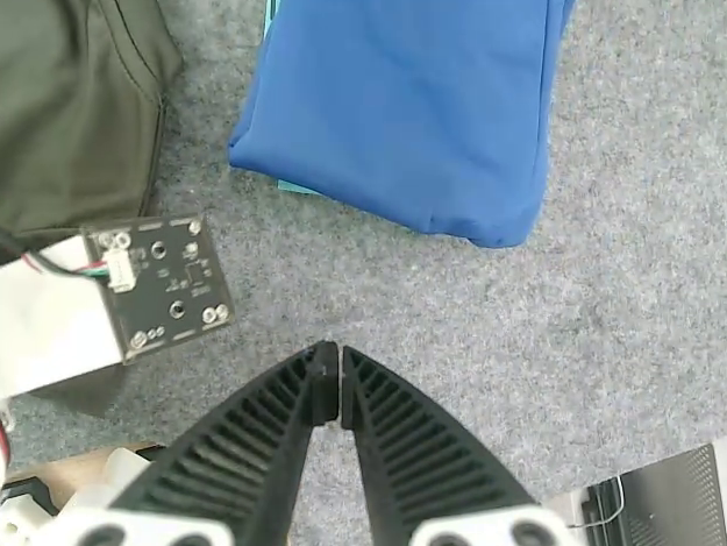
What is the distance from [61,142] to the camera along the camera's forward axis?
0.235m

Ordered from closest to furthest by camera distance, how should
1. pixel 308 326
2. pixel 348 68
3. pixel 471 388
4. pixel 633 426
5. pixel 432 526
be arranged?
pixel 432 526
pixel 348 68
pixel 308 326
pixel 471 388
pixel 633 426

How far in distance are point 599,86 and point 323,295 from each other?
0.212 meters

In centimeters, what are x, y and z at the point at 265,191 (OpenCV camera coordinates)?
(-4.8, -4.0, 26.2)

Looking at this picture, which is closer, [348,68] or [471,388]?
[348,68]

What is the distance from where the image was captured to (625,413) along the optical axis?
33.4cm

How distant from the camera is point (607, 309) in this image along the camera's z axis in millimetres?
327

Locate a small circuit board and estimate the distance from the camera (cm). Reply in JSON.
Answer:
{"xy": [156, 285], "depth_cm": 16.7}

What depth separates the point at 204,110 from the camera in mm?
252

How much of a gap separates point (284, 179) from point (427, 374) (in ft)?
0.442

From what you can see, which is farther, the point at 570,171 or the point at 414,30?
the point at 570,171

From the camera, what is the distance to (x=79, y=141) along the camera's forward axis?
0.778ft

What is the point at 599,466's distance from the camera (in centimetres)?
33.0

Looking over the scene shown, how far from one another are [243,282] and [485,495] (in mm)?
195

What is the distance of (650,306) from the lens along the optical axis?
1.107 ft

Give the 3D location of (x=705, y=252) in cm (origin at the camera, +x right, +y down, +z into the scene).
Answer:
(23.1, -1.4, 34.9)

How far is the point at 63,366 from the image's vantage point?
0.160 m

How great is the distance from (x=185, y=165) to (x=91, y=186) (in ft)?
0.136
